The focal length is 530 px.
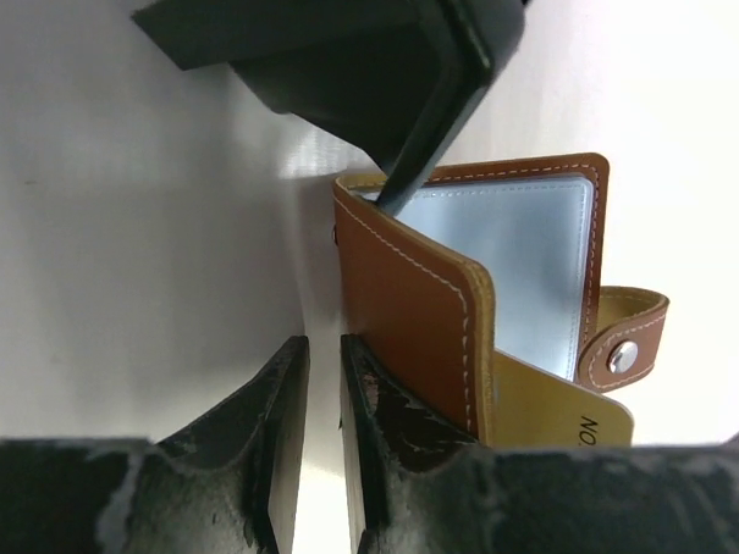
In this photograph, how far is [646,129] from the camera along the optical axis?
24.0cm

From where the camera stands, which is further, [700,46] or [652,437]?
[652,437]

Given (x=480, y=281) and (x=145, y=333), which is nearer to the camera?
(x=480, y=281)

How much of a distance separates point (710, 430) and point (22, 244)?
0.484m

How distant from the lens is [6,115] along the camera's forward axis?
3.51 inches

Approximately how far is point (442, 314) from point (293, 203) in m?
0.056

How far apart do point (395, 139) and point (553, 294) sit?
8.0cm

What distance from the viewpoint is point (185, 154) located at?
0.112 metres

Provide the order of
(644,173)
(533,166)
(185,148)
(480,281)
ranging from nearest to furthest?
(480,281) → (185,148) → (533,166) → (644,173)

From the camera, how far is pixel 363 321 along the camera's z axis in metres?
0.132

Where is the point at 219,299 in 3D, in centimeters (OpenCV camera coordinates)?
(-3.7, 0.5, 12.5)

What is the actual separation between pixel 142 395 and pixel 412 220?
0.080 m

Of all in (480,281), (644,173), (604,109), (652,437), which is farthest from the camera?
(652,437)

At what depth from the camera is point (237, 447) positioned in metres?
0.073

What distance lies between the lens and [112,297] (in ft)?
0.357

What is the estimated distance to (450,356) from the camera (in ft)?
0.308

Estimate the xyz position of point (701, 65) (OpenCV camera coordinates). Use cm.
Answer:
(15.6, -10.0, 26.1)

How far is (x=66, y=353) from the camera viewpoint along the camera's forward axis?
0.344 ft

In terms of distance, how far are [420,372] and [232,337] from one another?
5.1 centimetres

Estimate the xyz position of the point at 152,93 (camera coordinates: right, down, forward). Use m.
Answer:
(-0.045, -0.038, 0.105)

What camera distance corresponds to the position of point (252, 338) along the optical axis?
0.439 ft

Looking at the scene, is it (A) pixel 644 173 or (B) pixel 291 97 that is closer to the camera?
(B) pixel 291 97

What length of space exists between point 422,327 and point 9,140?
8.4cm
